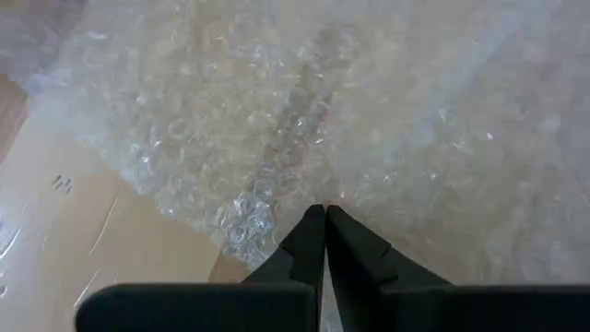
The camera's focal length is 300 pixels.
The depth of point (345, 69) is 11.0 cm.
The camera is separated from point (483, 135) by 10.4 cm.
The 3D distance between point (49, 278) and point (388, 233) comes to 12.8 cm.
The image puts point (553, 94) at a depth of 10.4 cm.
Point (192, 271) and point (553, 94) are 14.5 cm apart.
Along the camera's viewing axis, point (49, 278) is 11.2 cm out.
